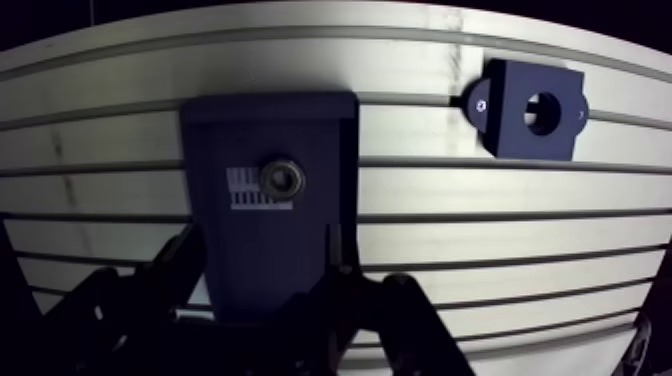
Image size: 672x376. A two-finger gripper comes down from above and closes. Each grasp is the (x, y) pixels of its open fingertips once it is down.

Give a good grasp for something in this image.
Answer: [[283, 143], [283, 210]]

